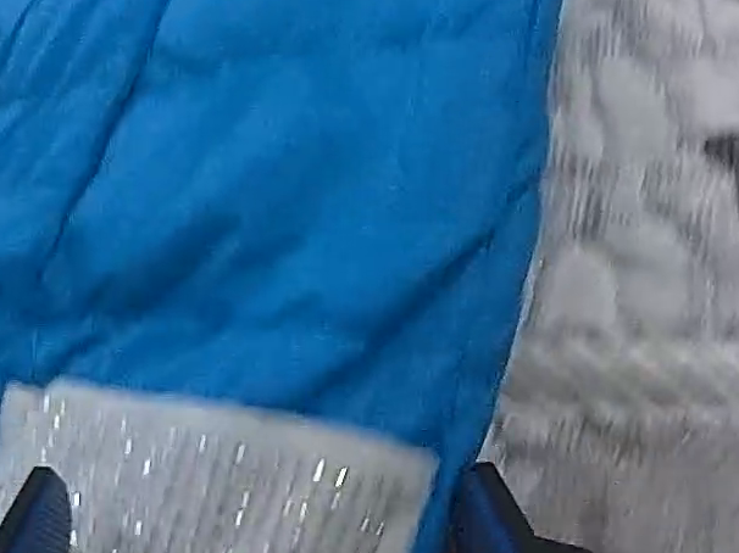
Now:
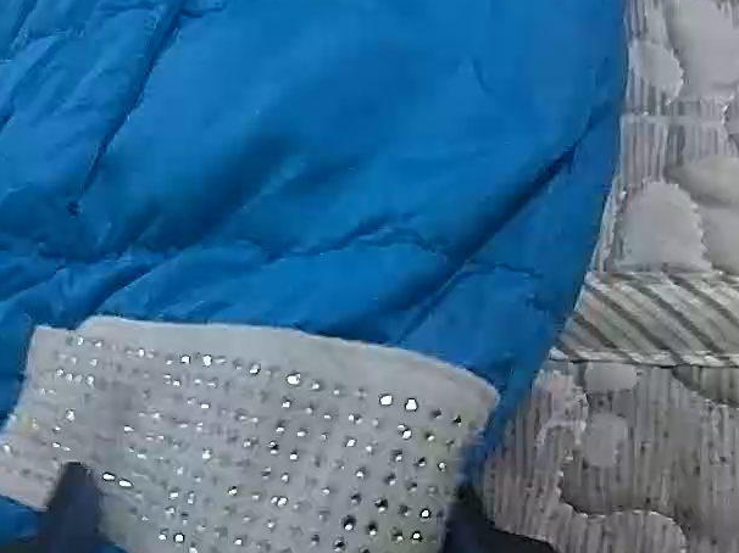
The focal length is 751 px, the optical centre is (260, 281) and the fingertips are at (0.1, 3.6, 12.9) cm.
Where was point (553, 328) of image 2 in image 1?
[470, 386]
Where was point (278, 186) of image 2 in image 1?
[223, 263]
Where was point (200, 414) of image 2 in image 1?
[153, 476]
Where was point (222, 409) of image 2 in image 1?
[174, 473]
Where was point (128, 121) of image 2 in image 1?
[88, 192]
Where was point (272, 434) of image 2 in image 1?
[219, 496]
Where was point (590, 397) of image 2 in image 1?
[506, 449]
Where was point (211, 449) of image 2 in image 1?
[164, 507]
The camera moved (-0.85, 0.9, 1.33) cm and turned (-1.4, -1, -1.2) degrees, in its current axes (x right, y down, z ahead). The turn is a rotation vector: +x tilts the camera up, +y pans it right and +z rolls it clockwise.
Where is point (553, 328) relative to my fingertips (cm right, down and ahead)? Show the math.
In image 1: (470, 386)
Lens distortion: too large to triangulate
Estimated depth: about 11.7 cm
Right of the camera: about 4.8 cm
Down from the camera: about 0.8 cm
From the fingertips = (right, down, depth) - fingertips = (4.8, 0.8, 11.7) - (0.1, 3.6, 12.9) = (4.7, -2.8, -1.2) cm
Is that point where the fingertips would close? no
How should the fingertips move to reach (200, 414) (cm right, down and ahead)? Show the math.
In image 1: (153, 476)
Lens distortion: small
Corrected for the turn = (153, 476) rotated by (1.4, 1, 1.2) degrees = (163, 454)
Shift in y = 454 - 414 = 40 px
Pixels from centre = 454 - 281 = 173 px
Depth = (focal length * move down - pixels from centre * move ahead) / shift = (751 * 0.9 - 173 * 1.33) / 40 = (675.9 - 230.09) / 40 = 445.81 / 40 = 11.1 cm
Right of the camera = (x - centre x) * depth / focal length = (200 - 260) * 11.1 / 751 = -0.9 cm
Down from the camera = (y - centre y) * depth / focal length = (414 - 281) * 11.1 / 751 = 2.0 cm
From the fingertips = (right, down, depth) - fingertips = (-0.9, 2.0, 11.1) - (0.1, 3.6, 12.9) = (-1.0, -1.6, -1.8) cm
Is that point where the fingertips would close? no
